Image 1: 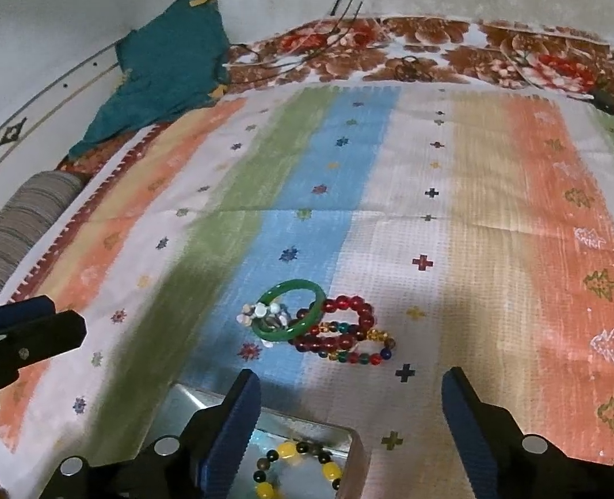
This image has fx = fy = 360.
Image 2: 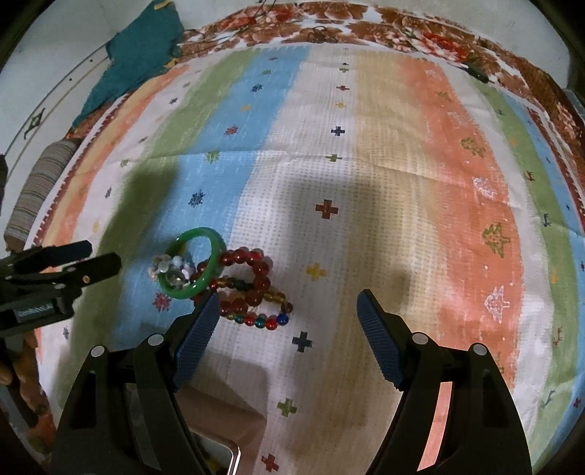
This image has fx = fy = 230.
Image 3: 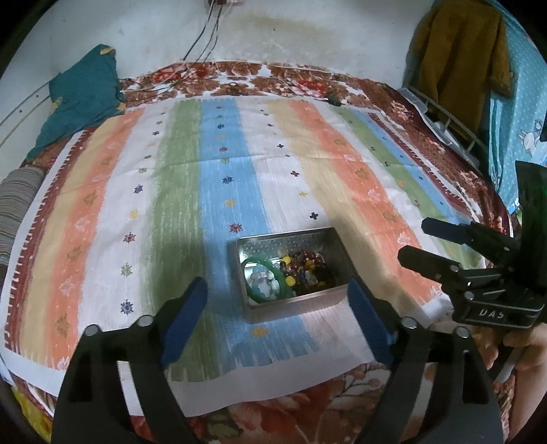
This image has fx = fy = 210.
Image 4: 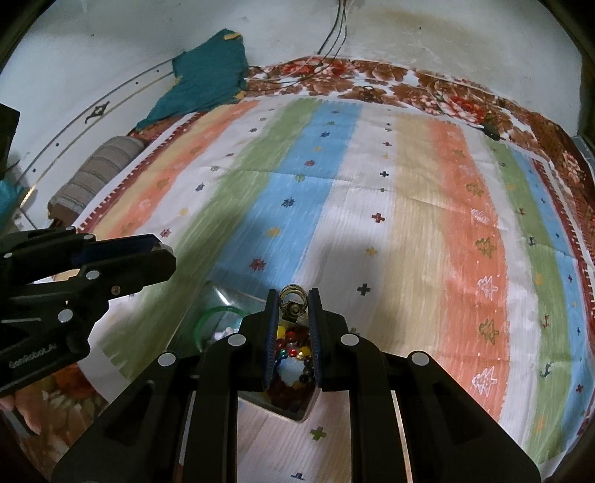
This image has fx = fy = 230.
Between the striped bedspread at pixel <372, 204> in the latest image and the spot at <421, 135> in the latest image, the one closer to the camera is the striped bedspread at pixel <372, 204> in the latest image.
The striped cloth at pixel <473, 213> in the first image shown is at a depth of 35.8 centimetres.
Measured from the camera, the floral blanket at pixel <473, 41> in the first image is 68.5 centimetres away.
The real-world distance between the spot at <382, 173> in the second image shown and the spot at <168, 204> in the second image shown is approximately 24.0 centimetres.
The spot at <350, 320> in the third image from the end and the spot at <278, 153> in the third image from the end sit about 18.3 centimetres from each other.
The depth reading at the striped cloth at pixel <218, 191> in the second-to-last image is 38.4 centimetres.
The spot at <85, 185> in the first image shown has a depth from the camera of 70.3 centimetres.
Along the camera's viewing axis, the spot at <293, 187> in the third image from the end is 21.3 centimetres out.
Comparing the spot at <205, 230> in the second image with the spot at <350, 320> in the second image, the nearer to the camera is the spot at <350, 320> in the second image.
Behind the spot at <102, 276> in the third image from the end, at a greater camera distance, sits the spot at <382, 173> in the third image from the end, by 8.8 centimetres.
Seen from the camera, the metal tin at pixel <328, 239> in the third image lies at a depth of 30.1 centimetres.
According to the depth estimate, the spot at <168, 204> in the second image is 23.5 centimetres from the camera.
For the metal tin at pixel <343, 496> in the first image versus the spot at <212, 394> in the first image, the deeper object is the spot at <212, 394> in the first image.
